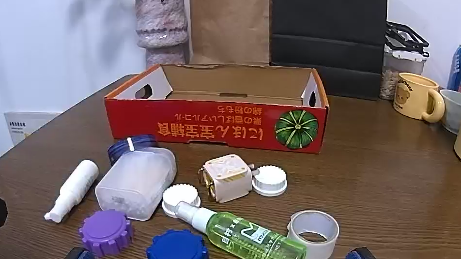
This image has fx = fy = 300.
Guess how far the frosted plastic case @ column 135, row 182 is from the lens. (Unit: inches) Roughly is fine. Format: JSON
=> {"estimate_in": 12}
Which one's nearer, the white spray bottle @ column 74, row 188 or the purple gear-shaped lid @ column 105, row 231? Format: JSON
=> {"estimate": "purple gear-shaped lid"}
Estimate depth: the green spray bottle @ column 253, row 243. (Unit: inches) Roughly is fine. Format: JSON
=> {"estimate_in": 9}
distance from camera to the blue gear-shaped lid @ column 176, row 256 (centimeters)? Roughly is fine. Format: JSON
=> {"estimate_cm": 24}
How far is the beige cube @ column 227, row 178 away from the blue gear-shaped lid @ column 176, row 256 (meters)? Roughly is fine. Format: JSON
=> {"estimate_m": 0.10}
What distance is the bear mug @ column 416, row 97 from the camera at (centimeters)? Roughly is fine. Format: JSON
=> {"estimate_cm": 50}
